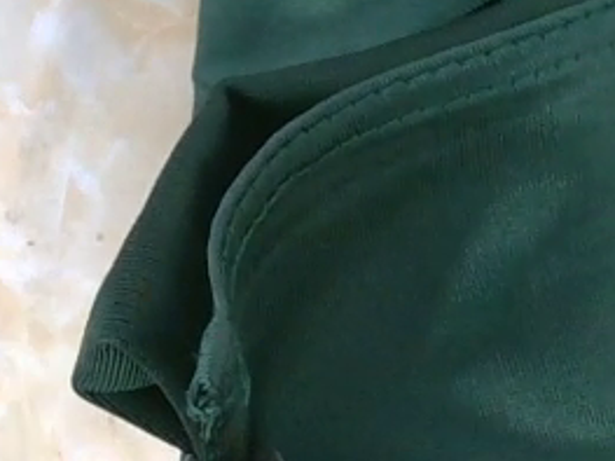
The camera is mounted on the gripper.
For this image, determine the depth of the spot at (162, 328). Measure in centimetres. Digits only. 12.1
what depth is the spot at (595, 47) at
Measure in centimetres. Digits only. 14.6
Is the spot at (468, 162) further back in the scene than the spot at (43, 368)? No.
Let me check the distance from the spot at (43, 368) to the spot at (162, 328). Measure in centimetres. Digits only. 10.3
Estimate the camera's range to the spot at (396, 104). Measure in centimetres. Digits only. 13.7
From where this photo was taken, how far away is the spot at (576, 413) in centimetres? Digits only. 14.8
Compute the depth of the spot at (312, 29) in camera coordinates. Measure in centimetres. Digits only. 16.4
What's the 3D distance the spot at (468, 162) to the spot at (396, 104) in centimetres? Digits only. 1.4
